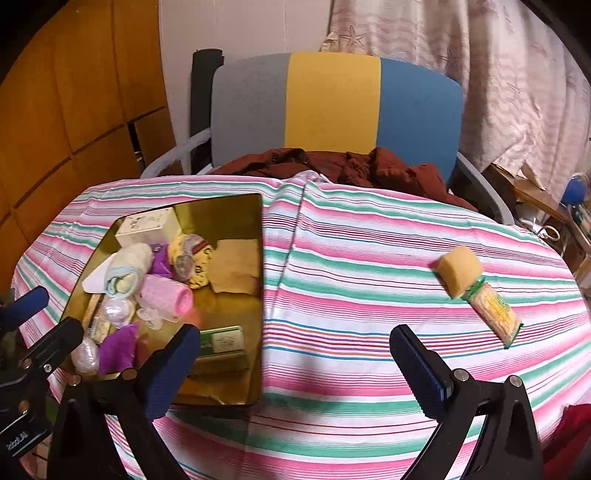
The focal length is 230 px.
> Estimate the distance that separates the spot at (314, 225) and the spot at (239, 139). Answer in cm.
It comes to 80.8 centimetres.
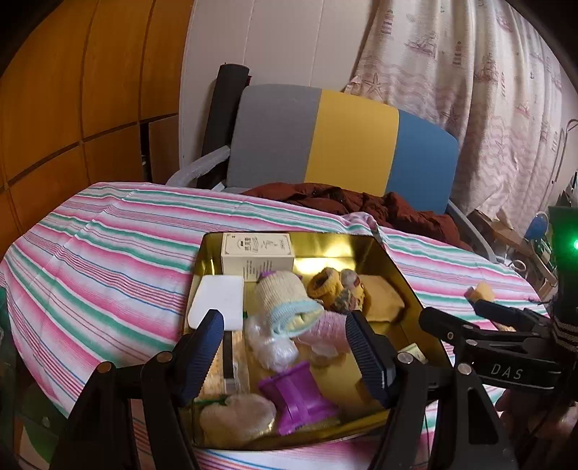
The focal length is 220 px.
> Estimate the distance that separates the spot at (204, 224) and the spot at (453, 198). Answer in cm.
It comes to 123.8 centimetres.
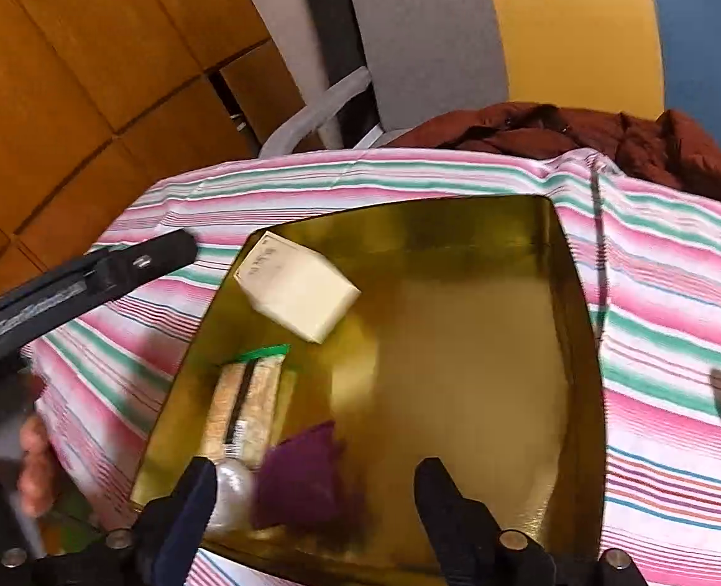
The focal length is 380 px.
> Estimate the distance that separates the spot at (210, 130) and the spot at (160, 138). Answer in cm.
It comes to 19.1 centimetres.
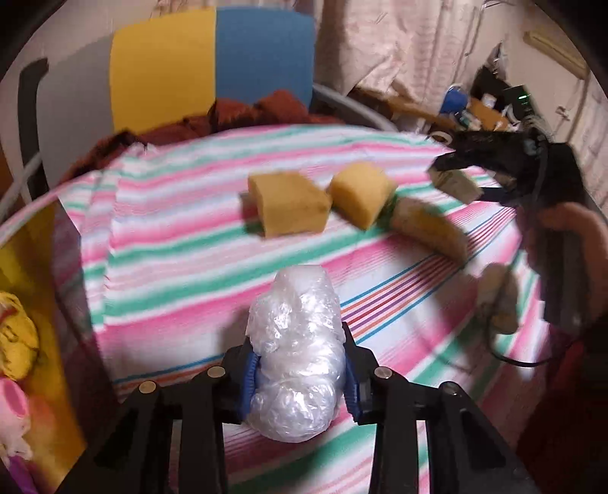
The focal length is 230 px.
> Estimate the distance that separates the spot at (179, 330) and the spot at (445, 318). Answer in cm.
It comes to 21.5 centimetres.
